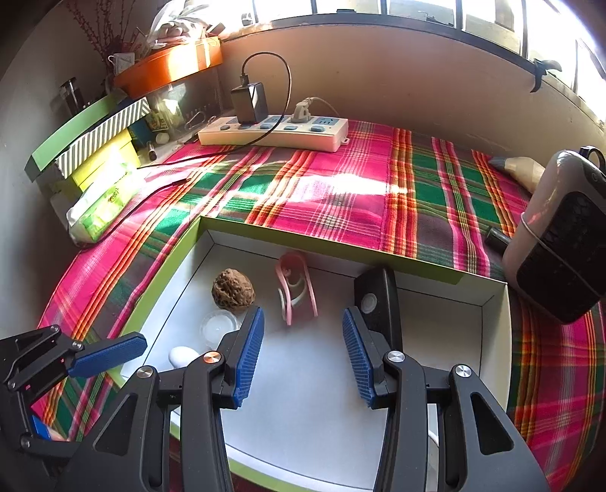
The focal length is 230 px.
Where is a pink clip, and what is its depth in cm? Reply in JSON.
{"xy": [291, 267], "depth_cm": 16.0}
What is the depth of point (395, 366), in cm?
7.2
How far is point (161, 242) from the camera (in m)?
0.217
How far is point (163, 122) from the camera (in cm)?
39.3
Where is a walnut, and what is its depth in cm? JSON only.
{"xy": [232, 291], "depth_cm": 14.3}
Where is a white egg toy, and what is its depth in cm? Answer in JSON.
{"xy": [180, 356], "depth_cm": 11.9}
